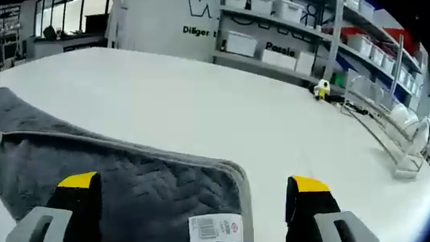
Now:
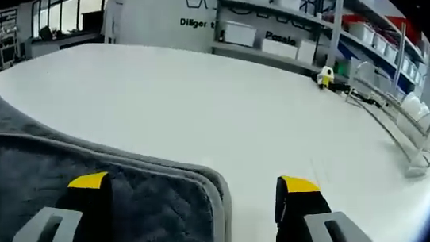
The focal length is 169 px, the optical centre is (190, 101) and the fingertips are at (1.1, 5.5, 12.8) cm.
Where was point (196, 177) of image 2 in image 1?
[224, 166]
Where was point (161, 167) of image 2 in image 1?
[197, 160]
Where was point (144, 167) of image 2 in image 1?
[184, 160]
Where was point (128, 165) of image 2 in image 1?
[170, 159]
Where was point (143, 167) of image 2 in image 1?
[183, 160]
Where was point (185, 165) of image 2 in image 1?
[212, 159]
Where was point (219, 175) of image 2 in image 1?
[239, 166]
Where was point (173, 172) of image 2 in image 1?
[207, 164]
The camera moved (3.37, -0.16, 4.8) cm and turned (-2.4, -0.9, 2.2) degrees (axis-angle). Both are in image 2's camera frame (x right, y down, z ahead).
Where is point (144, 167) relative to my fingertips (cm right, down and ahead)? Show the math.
Same point in image 1: (184, 160)
Lens distortion: small
With the camera's turn undone = (184, 160) rotated by (2.4, 0.9, -2.2) degrees = (189, 152)
Disparity in x = 189 - 144 = 45 px
Pixels from centre = 189 - 190 = -1 px
Depth = (focal length · move right - pixels from centre · move ahead) / disparity = (169 · 3.37 - (-1) · 4.8) / 45 = (569.53 - (-4.8)) / 45 = 574.33 / 45 = 12.8 cm
Right of the camera ≈ -3.8 cm
Down from the camera ≈ 5.4 cm
Offset = (right, down, depth) - fingertips = (-3.8, 5.4, 12.8) - (1.1, 5.5, 12.8) = (-4.9, -0.1, 0.0) cm
Is that point where the fingertips would close? maybe
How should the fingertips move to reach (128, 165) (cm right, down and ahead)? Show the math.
Same point in image 1: (170, 159)
Lens distortion: too large to triangulate
Depth ≈ 13.4 cm
Right of the camera ≈ -5.4 cm
Down from the camera ≈ 5.6 cm
Offset = (right, down, depth) - fingertips = (-5.4, 5.6, 13.4) - (1.1, 5.5, 12.8) = (-6.5, 0.1, 0.6) cm
Is that point where the fingertips would close? no
